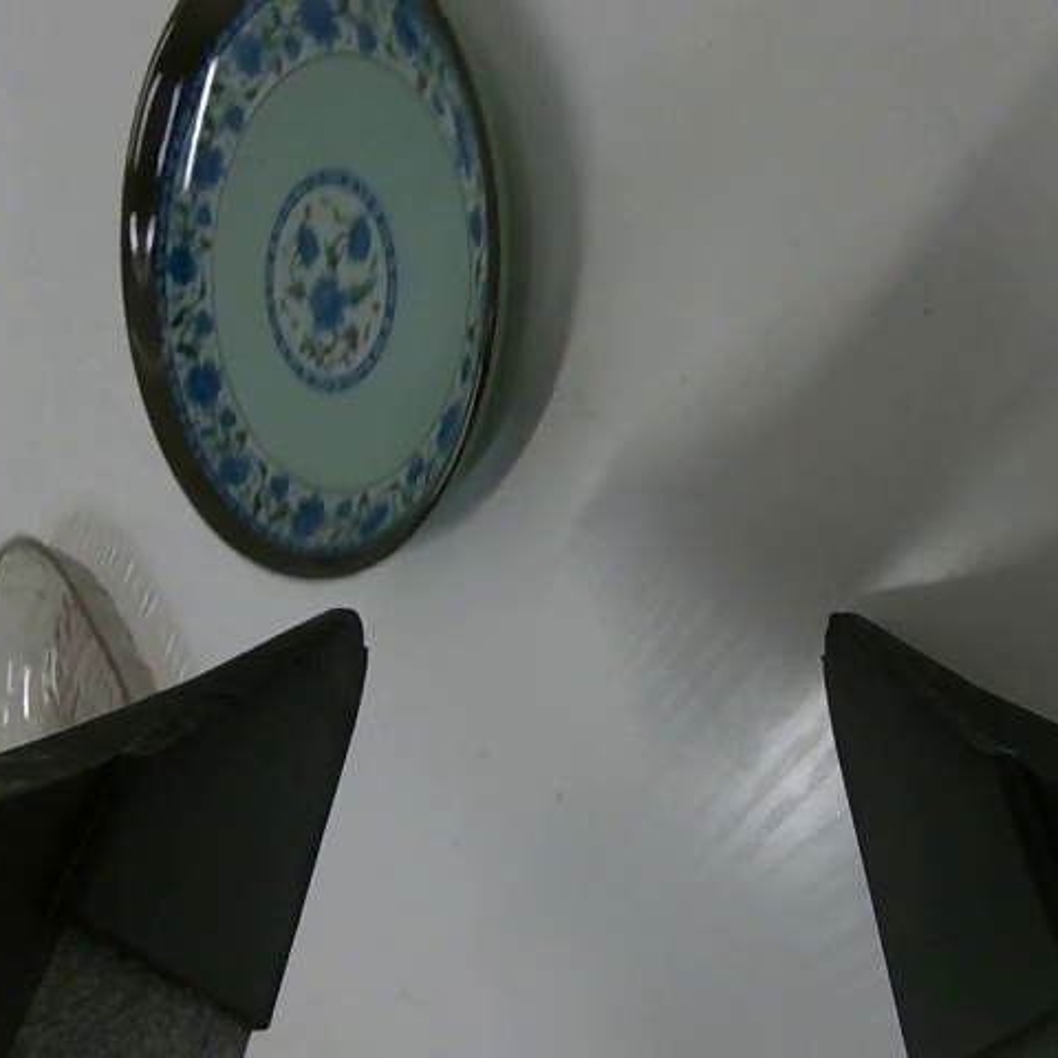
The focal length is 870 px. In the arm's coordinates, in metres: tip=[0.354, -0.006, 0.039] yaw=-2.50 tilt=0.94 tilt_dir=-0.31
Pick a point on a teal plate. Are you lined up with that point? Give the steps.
Teal plate: at (309, 208)
Where the gripper would land, going straight down: (676, 606)
Error right in the picture ≈ -0.108 m
Error up in the picture ≈ 0.087 m
Picture right, in the arm's axes = (cos(yaw), sin(yaw)) = (cos(-2.50), sin(-2.50)) = (-0.801, -0.598)
Picture up, in the arm's axes = (-sin(yaw), cos(yaw)) = (0.598, -0.801)
Move = error right × picture right + error up × picture up = -0.108 × (-0.801, -0.598) + 0.087 × (0.598, -0.801) = (0.139, -0.005) m
Target = tip + move = (0.354, -0.006) + (0.139, -0.005) = (0.493, -0.011) m
Length of the move = √(0.139² + (-0.005)²) = 0.139 m
Lined up (within 0.02 m)? 0.139 ≥ 0.02, so no
